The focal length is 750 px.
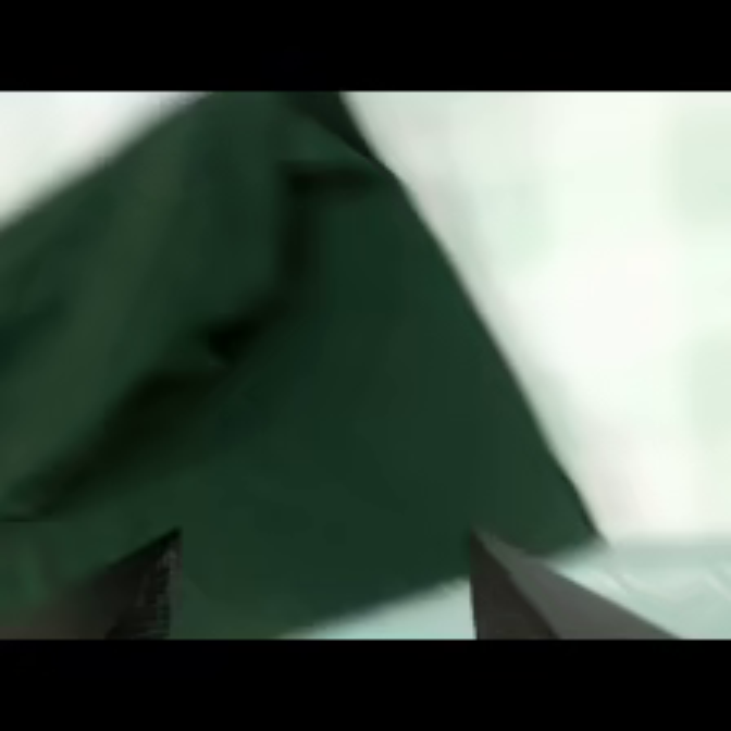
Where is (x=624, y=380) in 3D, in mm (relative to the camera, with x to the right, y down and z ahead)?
(115, -10, 280)

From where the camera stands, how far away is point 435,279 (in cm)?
30.6

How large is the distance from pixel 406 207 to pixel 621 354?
0.102 meters

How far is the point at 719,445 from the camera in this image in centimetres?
27.0

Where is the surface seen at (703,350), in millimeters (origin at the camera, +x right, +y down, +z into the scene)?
(136, -20, 265)

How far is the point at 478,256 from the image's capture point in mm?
296

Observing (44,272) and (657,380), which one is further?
(44,272)

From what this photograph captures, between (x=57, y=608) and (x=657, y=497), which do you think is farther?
(x=657, y=497)

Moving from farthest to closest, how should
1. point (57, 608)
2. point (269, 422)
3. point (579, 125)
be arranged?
point (269, 422)
point (579, 125)
point (57, 608)

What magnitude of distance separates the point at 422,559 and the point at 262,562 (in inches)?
3.52

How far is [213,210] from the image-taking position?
34.7cm

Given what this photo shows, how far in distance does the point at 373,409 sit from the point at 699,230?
145mm

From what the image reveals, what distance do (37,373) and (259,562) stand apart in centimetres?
16.5

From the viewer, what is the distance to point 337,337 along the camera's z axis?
336 mm

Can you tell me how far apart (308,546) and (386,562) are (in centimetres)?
4.2

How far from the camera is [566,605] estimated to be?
0.480ft

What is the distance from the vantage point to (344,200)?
316 mm

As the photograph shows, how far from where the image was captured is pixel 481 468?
318 millimetres

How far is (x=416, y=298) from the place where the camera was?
12.28 inches

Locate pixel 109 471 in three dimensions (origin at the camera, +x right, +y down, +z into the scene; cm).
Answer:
(-11.5, 3.6, 41.2)

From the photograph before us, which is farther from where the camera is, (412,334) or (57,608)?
(412,334)

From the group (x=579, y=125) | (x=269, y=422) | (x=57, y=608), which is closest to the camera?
(x=57, y=608)

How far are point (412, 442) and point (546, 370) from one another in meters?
0.067
